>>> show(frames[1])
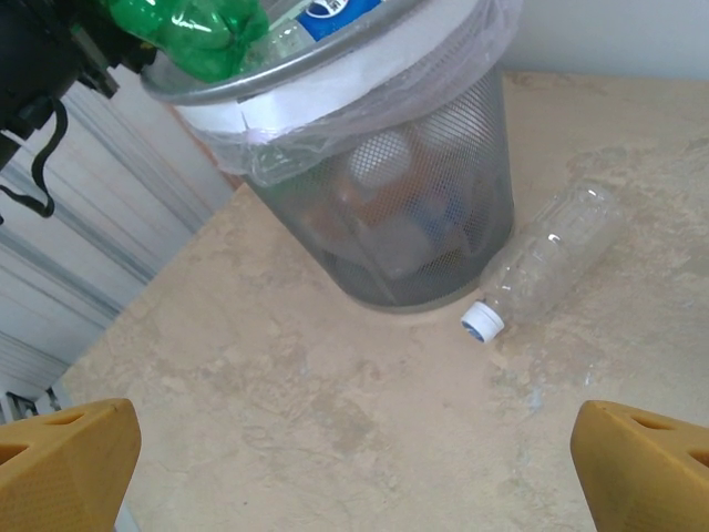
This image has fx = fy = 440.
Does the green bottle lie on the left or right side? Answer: left
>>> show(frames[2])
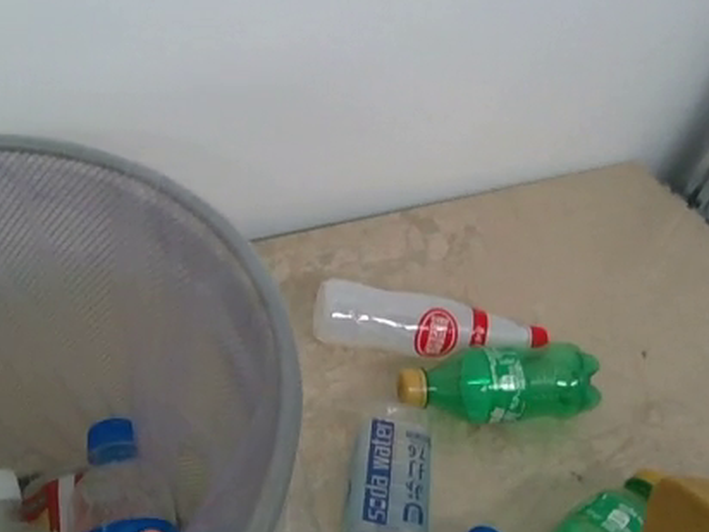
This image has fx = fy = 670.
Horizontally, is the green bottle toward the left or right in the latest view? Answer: right
